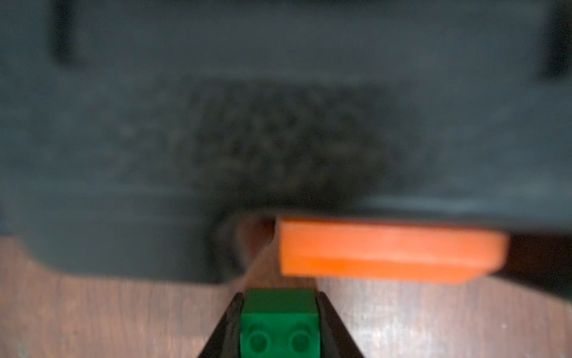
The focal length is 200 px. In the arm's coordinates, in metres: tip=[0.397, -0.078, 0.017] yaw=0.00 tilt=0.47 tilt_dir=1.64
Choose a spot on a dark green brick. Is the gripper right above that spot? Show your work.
Dark green brick: pixel (280, 328)
Going straight down, the gripper lands at: (282, 298)
Gap right in the picture ≈ 0.000 m
Gap up in the picture ≈ -0.005 m
Picture right, in the arm's axes = (cos(yaw), sin(yaw)) = (cos(0.00), sin(0.00)) = (1.000, 0.000)
Picture up, in the arm's axes = (-sin(yaw), cos(yaw)) = (0.000, 1.000)
Move = gap right · picture right + gap up · picture up = 0.000 · (1.000, 0.000) + (-0.005) · (0.000, 1.000) = (0.000, -0.005) m
Target = tip + move = (0.397, -0.078) + (0.000, -0.005) = (0.397, -0.083) m
Length of the move = √(0.000² + (-0.005)²) = 0.005 m
Lined up (within 0.02 m)? 0.005 < 0.02, so yes
